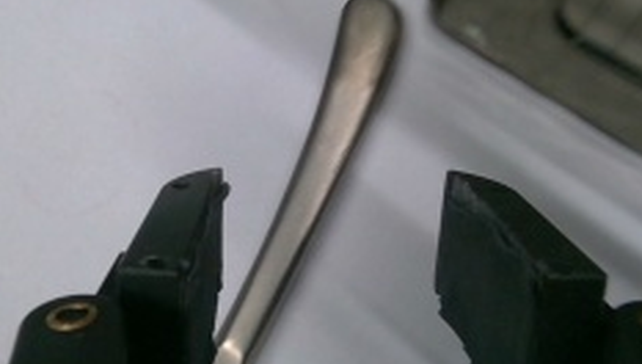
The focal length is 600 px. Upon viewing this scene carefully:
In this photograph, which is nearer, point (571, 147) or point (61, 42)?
point (571, 147)

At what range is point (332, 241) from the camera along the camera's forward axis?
159mm

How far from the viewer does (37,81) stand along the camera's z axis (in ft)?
0.587

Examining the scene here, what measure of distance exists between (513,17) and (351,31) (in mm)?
46

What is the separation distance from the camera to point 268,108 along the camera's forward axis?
17.0cm

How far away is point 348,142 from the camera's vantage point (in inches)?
6.50

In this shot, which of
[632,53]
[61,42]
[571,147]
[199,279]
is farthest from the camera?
[61,42]

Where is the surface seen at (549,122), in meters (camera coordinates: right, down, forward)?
(0.060, -0.016, 0.162)

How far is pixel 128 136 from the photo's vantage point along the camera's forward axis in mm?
172

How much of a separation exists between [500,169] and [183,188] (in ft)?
0.315

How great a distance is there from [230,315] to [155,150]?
5.2 centimetres

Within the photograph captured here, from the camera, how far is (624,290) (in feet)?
0.493

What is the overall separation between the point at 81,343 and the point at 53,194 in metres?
0.120

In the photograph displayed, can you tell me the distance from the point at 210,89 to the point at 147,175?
3.1 cm

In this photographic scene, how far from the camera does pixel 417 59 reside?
170 mm

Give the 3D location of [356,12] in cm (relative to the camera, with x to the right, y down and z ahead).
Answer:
(1.0, -4.8, 17.1)

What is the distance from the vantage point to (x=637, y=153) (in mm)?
158

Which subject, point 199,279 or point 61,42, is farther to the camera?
point 61,42

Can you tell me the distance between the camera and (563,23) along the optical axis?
0.134 m

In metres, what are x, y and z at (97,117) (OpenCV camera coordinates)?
(-0.067, -0.019, 0.174)

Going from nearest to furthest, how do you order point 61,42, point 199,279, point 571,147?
point 199,279 → point 571,147 → point 61,42

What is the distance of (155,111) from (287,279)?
6.3 centimetres

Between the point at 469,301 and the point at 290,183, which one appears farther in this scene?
the point at 290,183
